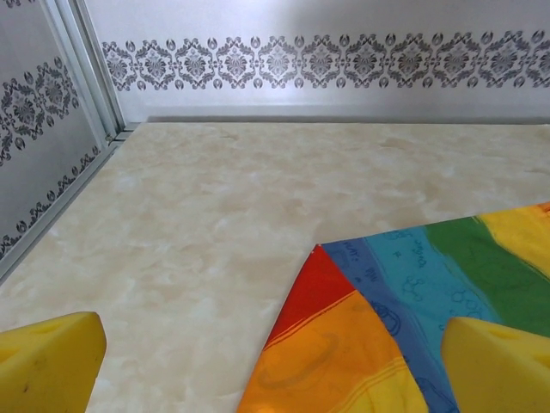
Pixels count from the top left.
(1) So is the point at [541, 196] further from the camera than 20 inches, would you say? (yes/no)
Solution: no
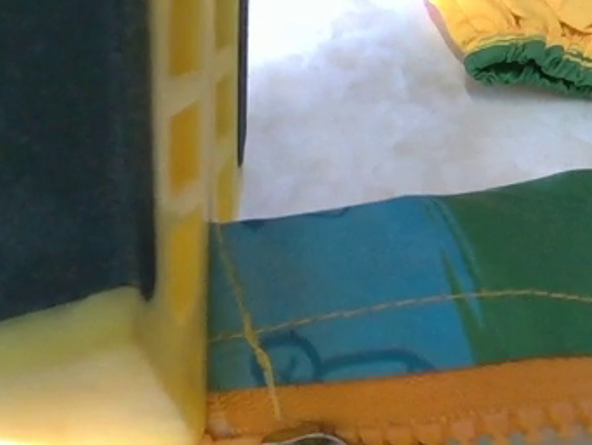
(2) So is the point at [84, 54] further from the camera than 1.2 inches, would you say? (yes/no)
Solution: yes
